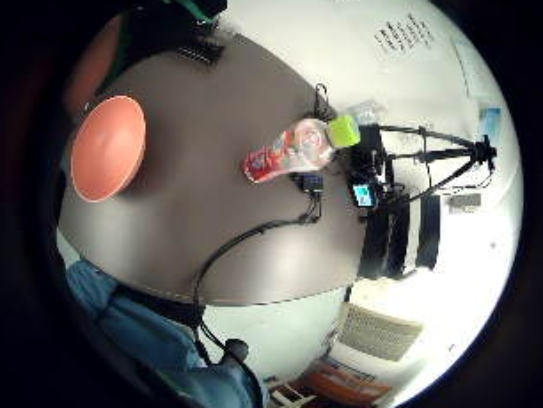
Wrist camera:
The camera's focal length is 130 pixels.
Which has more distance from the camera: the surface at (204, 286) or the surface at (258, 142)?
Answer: The farther one is the surface at (258, 142).
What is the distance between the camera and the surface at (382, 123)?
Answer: About 43cm.
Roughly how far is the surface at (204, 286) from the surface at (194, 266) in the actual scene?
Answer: 5cm
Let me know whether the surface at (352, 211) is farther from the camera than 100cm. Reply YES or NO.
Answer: NO.
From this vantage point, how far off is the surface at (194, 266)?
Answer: Around 21cm.
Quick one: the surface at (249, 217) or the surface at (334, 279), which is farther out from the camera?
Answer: The surface at (334, 279) is the more distant one.
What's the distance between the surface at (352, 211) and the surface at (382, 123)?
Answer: Estimated: 45cm.
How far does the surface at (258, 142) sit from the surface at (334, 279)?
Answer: Roughly 54cm.
